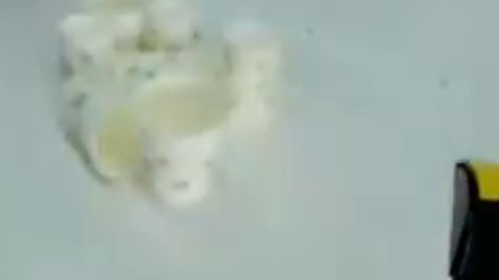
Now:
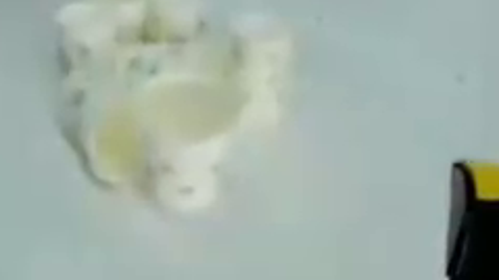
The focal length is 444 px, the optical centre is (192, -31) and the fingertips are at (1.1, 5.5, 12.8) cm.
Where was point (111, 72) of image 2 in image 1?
[111, 77]
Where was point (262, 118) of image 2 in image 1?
[251, 120]
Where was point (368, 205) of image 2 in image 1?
[357, 202]
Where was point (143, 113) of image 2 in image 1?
[141, 113]
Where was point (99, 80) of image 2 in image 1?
[99, 84]
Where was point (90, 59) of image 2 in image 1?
[91, 65]
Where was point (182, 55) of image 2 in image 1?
[178, 62]
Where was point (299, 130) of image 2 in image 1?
[292, 134]
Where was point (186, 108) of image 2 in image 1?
[181, 107]
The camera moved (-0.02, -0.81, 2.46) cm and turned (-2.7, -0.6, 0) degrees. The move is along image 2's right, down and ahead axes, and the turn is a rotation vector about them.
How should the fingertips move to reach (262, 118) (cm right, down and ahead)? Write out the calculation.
Same point in image 1: (251, 120)
Lens distortion: too large to triangulate
Depth ~ 37.3 cm
Right of the camera ~ 6.2 cm
Down from the camera ~ 13.1 cm
From the fingertips = (right, down, depth) - fingertips = (6.2, 13.1, 37.3) - (1.1, 5.5, 12.8) = (5.1, 7.6, 24.5) cm
Between the fingers? no
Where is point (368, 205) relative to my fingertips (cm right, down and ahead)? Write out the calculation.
Same point in image 1: (357, 202)
Lens distortion: too large to triangulate
Depth ~ 28.3 cm
Right of the camera ~ 13.4 cm
Down from the camera ~ 17.9 cm
From the fingertips = (right, down, depth) - fingertips = (13.4, 17.9, 28.3) - (1.1, 5.5, 12.8) = (12.3, 12.4, 15.5) cm
Between the fingers? no
